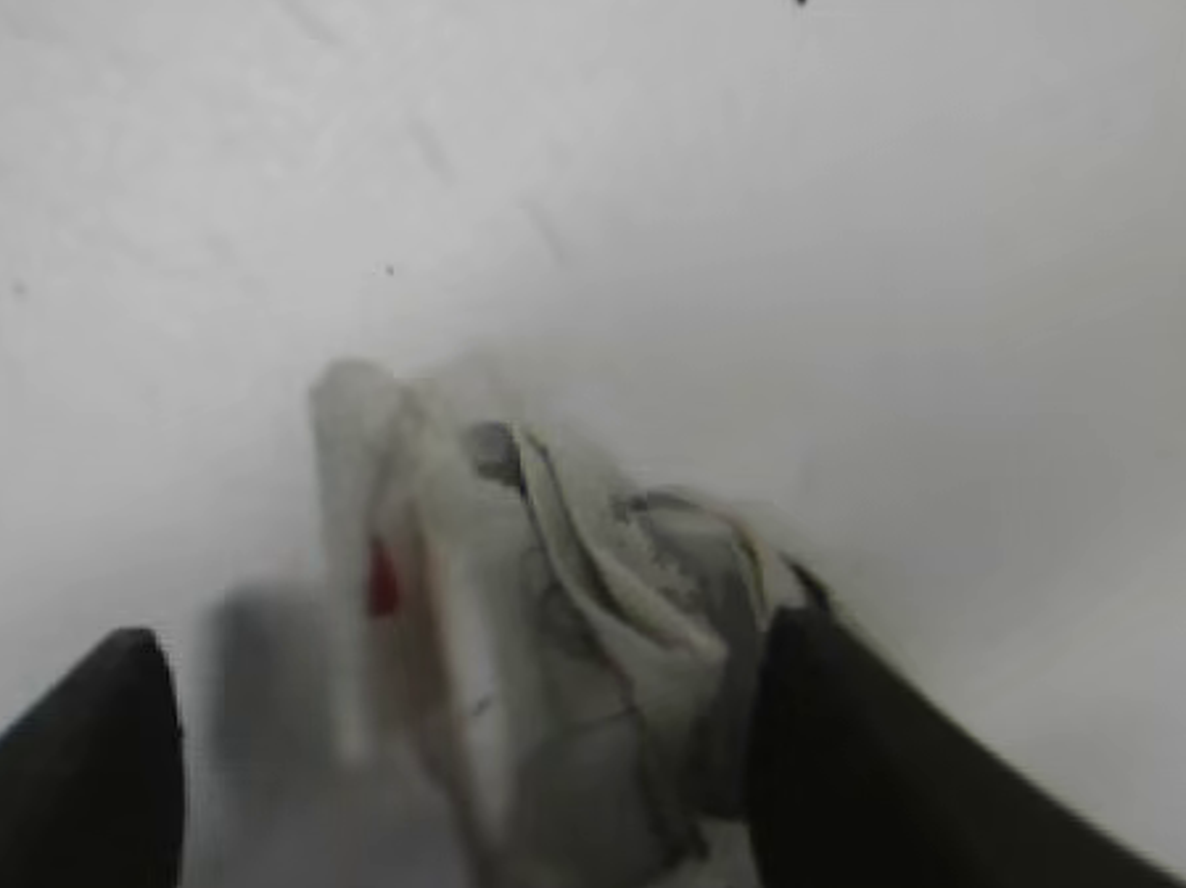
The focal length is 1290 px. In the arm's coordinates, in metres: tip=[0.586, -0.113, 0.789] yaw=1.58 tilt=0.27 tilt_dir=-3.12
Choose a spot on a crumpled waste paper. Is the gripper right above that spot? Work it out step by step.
Crumpled waste paper: pixel (558, 664)
Where the gripper would land: (473, 728)
Error right in the image ≈ 0.008 m
Error up in the image ≈ 0.007 m
Image right, in the arm's axes = (cos(yaw), sin(yaw)) = (cos(1.58), sin(1.58)) = (-0.009, 1.000)
Image up, in the arm's axes = (-sin(yaw), cos(yaw)) = (-1.000, -0.009)
Move = error right × image right + error up × image up = 0.008 × (-0.009, 1.000) + 0.007 × (-1.000, -0.009) = (-0.007, 0.008) m
New position = tip + move = (0.586, -0.113) + (-0.007, 0.008) = (0.579, -0.105) m
Distance to move = √((-0.007)² + 0.008²) = 0.011 m
Lined up (within 0.02 m)? 0.011 < 0.02, so yes
